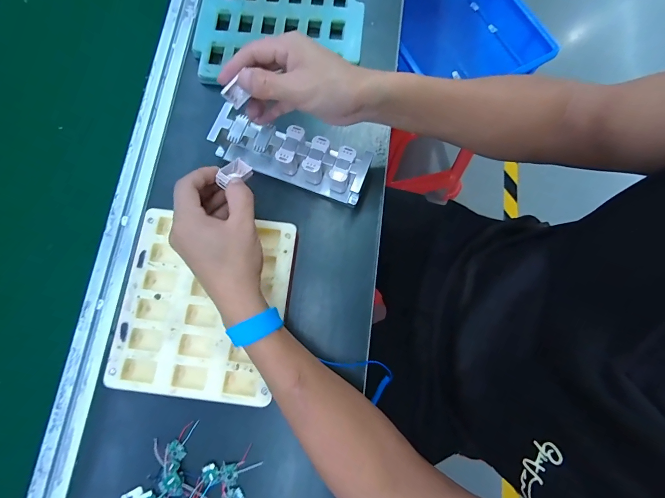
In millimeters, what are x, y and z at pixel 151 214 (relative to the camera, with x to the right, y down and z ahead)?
(-212, -41, 380)

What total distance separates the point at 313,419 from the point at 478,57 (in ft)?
2.742

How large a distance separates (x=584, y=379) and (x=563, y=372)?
22 mm

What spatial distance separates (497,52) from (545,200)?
1.894ft

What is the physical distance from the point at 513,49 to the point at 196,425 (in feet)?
3.020

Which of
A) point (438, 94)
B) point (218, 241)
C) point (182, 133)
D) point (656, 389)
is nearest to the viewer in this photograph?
point (656, 389)

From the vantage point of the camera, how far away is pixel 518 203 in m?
1.147

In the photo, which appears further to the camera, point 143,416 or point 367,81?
point 143,416

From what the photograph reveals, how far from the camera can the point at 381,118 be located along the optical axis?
0.341 m

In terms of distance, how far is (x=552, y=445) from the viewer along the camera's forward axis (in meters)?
0.232

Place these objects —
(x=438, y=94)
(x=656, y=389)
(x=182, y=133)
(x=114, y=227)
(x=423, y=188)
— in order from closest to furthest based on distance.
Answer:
1. (x=656, y=389)
2. (x=438, y=94)
3. (x=114, y=227)
4. (x=182, y=133)
5. (x=423, y=188)

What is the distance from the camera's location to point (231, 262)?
0.279 metres

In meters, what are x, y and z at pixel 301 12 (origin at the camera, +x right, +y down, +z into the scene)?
(-0.043, -0.331, 0.454)

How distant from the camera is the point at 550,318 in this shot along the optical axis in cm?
28.4

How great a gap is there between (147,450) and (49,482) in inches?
4.05

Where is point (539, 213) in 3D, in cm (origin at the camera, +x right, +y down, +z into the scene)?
(72.3, -12.5, 113.3)

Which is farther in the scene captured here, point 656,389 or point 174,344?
point 174,344

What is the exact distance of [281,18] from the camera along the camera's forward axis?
1.494 feet

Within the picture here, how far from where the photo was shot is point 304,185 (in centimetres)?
40.2

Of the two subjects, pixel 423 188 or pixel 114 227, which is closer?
pixel 114 227

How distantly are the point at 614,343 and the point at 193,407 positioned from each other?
369mm

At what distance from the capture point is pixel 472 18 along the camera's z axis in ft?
2.537

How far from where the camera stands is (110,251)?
1.311ft
